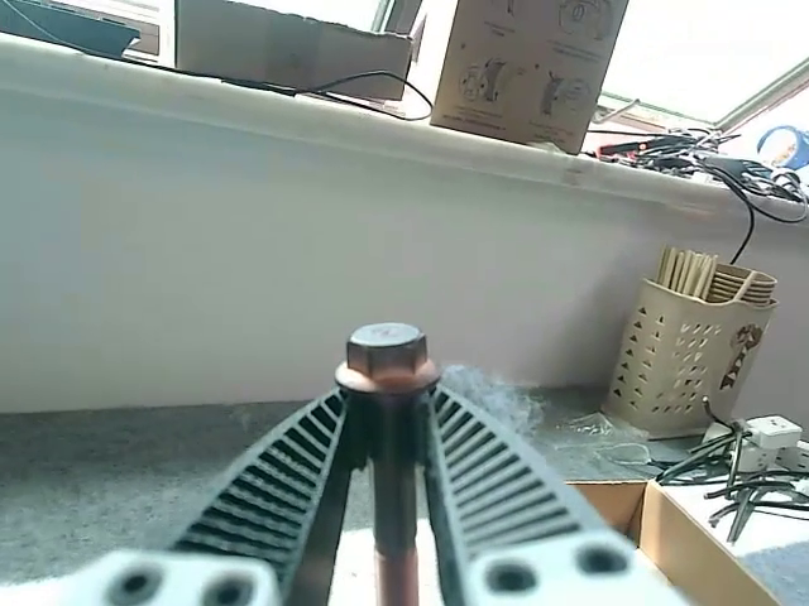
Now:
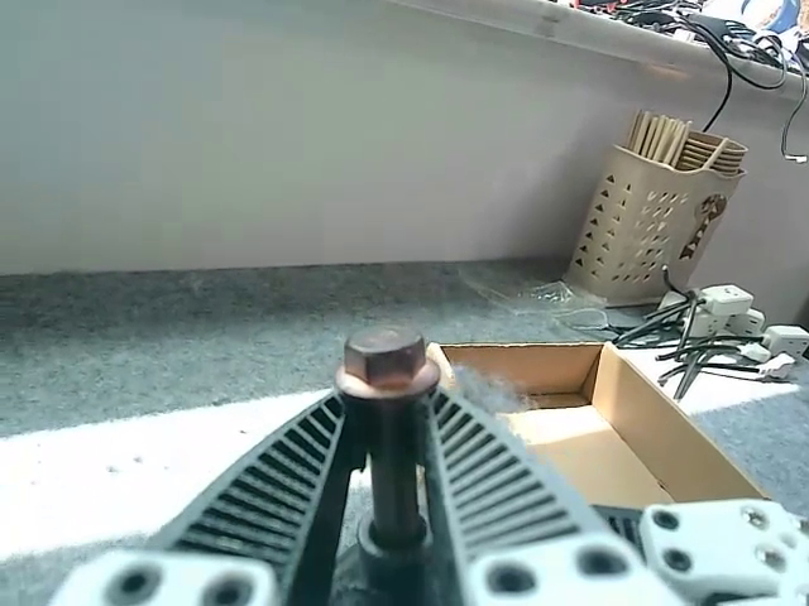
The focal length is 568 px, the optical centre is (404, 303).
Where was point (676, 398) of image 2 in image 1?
[730, 540]
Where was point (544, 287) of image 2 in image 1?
[582, 419]
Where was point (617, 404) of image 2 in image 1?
[662, 545]
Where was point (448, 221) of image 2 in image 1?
[483, 351]
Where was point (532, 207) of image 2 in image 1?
[566, 337]
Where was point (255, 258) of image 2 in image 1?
[298, 388]
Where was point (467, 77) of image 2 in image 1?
[497, 222]
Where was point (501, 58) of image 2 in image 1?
[528, 205]
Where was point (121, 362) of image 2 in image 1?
[166, 495]
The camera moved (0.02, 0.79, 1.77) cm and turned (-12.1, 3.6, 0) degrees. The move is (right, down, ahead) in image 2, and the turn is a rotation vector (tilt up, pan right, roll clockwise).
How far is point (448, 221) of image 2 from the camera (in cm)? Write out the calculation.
Match in image 1: (483, 351)
Lens distortion: small
Without the rotation = (483, 351) rotated by (12.1, -3.6, 0) degrees = (447, 231)
Shift in y = 231 - 221 = 10 px
Pixels from centre = 231 - 303 = -72 px
Depth = (focal length · move down - pixels from centre · move ahead) / shift = (568 · 0.79 - (-72) · 1.77) / 10 = (448.72 - (-127.44)) / 10 = 576.16 / 10 = 57.6 cm
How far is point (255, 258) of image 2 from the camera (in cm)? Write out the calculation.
Match in image 1: (298, 388)
Lens distortion: small
Without the rotation = (298, 388) rotated by (12.1, -3.6, 0) degrees = (262, 268)
Shift in y = 268 - 258 = 10 px
Pixels from centre = 268 - 303 = -35 px
Depth = (focal length · move down - pixels from centre · move ahead) / shift = (568 · 0.79 - (-35) · 1.77) / 10 = (448.72 - (-61.95)) / 10 = 510.67 / 10 = 51.1 cm
